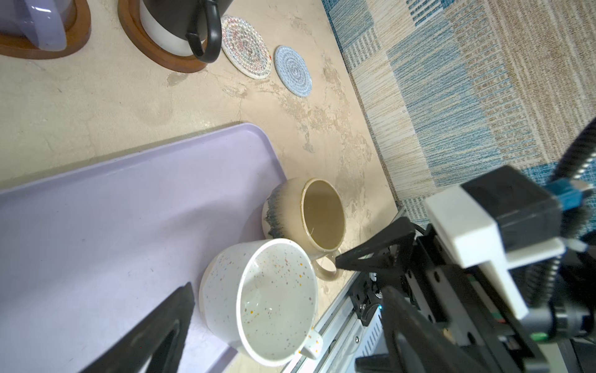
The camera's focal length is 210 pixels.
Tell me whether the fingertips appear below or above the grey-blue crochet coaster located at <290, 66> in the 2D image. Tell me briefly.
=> The fingertips appear below the grey-blue crochet coaster located at <290, 66> in the 2D image.
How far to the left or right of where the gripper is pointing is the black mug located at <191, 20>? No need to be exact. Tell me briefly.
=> Something like 10 centimeters to the left.
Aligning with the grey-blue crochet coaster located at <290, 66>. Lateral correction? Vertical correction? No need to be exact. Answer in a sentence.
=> Move 2 centimeters to the right and 9 centimeters up.
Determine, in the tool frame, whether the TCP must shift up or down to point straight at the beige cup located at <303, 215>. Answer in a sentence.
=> For pointing at the beige cup located at <303, 215>, the required vertical shift in the tool frame is down.
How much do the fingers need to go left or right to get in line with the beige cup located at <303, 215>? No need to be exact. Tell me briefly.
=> Something like 2 centimeters to the right.
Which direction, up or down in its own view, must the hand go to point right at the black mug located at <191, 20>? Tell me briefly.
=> Direction: up.
